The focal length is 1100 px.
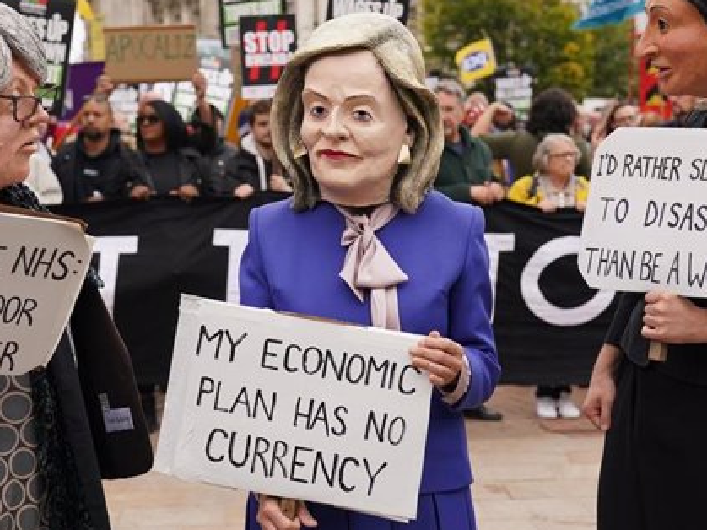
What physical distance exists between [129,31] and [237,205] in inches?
158

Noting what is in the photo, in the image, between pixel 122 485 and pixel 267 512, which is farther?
pixel 122 485

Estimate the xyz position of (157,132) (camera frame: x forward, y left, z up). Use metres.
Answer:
(7.77, 1.38, 0.93)

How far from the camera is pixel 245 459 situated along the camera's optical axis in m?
2.36

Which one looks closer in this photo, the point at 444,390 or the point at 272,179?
the point at 444,390

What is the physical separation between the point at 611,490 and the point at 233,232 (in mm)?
4855

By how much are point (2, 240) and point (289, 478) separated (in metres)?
0.77

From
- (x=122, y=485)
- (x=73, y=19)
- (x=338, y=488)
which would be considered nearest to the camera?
(x=338, y=488)

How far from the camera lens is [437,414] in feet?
8.17

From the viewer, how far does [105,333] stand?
2597mm

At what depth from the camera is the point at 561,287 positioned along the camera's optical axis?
7.19 meters

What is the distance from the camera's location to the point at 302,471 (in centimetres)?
234

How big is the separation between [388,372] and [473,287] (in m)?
0.33

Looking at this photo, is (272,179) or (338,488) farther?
(272,179)

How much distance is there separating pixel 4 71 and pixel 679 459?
1687mm

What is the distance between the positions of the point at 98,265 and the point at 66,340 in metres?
4.79

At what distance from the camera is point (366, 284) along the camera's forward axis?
8.02ft

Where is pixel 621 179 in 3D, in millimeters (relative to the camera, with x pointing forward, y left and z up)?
(2606, -635, 202)

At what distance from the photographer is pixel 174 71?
10695 mm

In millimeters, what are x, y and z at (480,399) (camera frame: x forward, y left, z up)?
(2445, -281, -298)

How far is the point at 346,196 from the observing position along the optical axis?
2.52 meters

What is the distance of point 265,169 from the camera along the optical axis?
816cm

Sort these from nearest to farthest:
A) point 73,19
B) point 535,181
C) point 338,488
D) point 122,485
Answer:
point 338,488 < point 122,485 < point 535,181 < point 73,19
